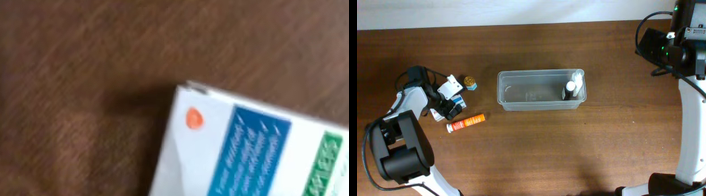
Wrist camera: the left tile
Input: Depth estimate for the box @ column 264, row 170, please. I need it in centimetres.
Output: Approximately 7.2 cm.
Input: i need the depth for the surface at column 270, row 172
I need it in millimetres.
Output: About 71 mm.
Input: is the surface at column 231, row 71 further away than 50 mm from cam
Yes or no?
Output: Yes
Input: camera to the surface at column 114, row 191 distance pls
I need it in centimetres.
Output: Roughly 10.3 cm from the viewpoint.
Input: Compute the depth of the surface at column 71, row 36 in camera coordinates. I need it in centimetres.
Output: Its depth is about 9.9 cm.
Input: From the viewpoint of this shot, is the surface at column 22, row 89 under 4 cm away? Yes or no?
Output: No
